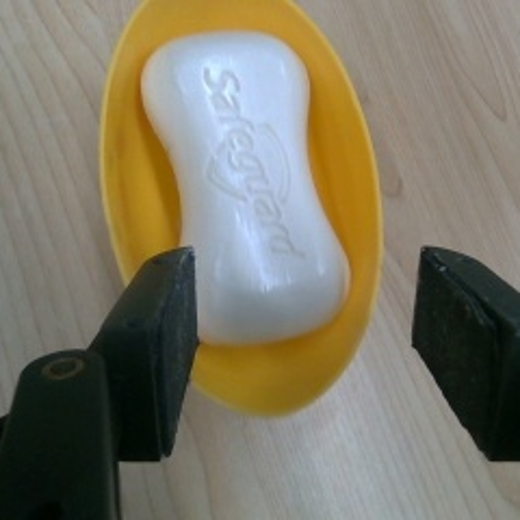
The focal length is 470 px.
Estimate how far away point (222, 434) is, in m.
0.169
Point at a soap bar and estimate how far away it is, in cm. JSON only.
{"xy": [224, 83], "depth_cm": 14.3}
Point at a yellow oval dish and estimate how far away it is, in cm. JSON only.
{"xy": [265, 380], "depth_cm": 13.2}
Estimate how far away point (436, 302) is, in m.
0.090
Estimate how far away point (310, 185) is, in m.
0.144
